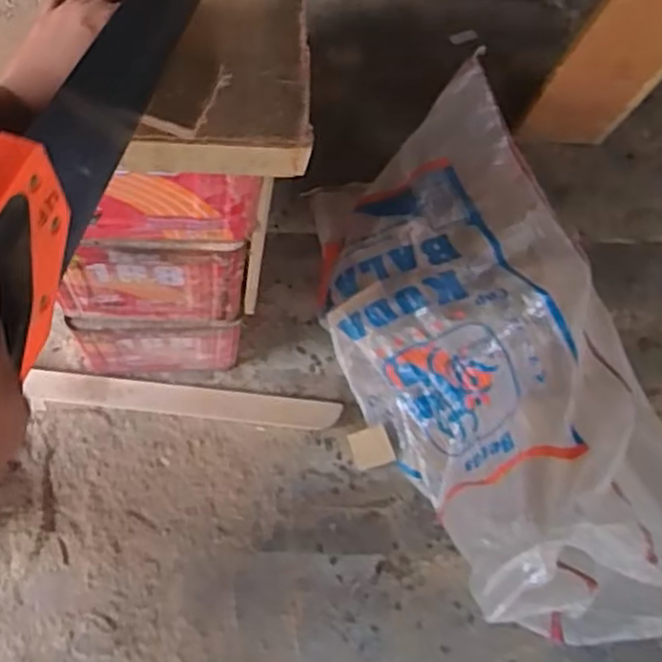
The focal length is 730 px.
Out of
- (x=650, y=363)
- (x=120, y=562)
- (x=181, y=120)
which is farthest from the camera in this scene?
(x=650, y=363)

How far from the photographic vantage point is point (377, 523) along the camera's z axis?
3.781 ft

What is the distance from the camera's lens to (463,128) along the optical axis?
1163 millimetres

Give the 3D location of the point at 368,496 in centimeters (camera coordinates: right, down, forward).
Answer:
(4.5, 23.2, 116.5)

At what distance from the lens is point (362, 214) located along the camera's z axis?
116.4 cm

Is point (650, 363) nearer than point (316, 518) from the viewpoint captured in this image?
No

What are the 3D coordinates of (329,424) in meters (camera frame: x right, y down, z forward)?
(-0.010, 0.135, 1.180)

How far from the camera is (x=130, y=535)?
1112 mm

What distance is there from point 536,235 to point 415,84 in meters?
0.416

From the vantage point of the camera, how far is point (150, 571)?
3.613 feet

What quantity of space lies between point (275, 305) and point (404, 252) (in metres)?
0.232

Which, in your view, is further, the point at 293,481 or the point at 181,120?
the point at 293,481

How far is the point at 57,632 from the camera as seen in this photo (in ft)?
3.476

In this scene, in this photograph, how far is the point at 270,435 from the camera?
1.169m

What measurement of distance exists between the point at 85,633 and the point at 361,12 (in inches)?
46.22

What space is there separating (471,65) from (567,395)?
527 millimetres

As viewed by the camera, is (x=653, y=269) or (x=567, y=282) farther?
(x=653, y=269)

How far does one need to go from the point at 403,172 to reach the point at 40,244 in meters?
0.904

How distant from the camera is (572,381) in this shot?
3.434 feet

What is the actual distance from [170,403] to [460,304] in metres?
0.460

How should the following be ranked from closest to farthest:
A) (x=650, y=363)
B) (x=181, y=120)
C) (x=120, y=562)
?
(x=181, y=120), (x=120, y=562), (x=650, y=363)

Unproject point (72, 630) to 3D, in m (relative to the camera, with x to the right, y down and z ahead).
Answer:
(-0.365, 0.409, 1.064)

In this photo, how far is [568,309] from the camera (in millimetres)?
1125
